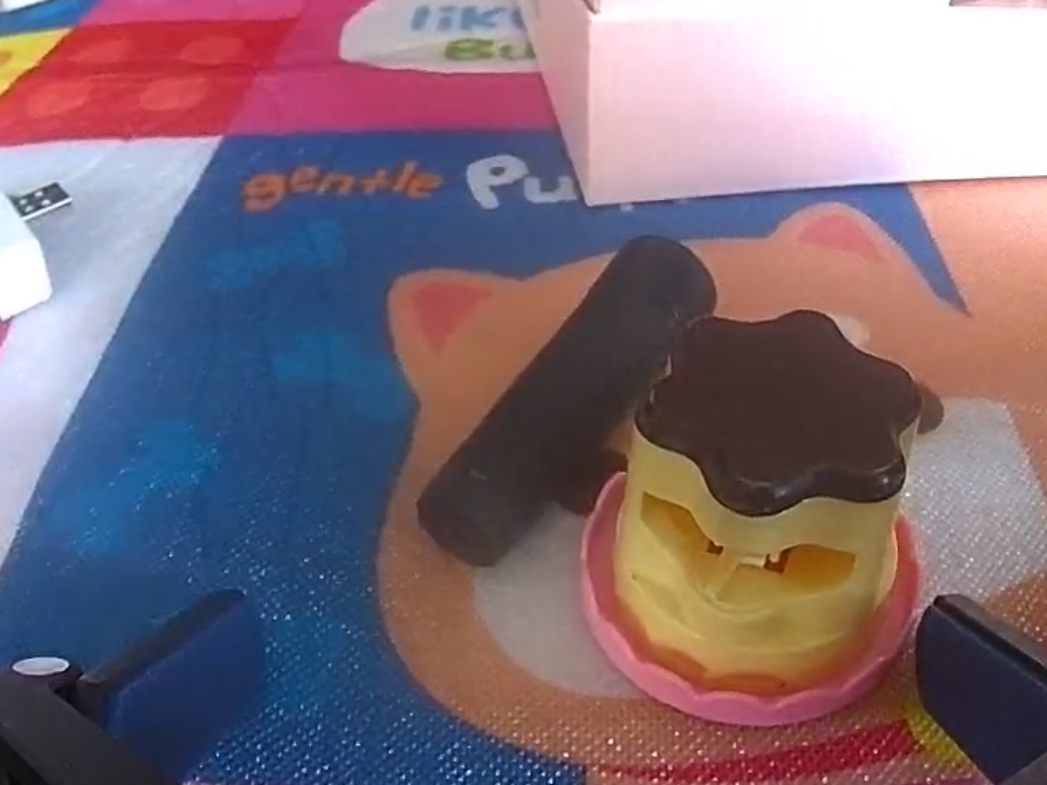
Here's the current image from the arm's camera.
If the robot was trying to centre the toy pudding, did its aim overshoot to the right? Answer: No.
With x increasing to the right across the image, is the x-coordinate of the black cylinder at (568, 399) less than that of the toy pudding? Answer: Yes.
